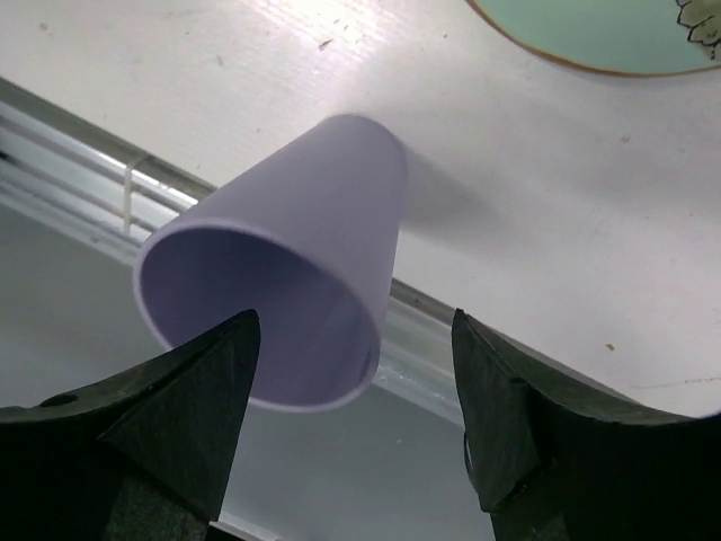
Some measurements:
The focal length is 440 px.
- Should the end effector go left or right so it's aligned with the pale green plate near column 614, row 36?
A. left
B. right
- B.
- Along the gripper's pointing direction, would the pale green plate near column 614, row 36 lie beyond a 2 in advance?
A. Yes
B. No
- A.
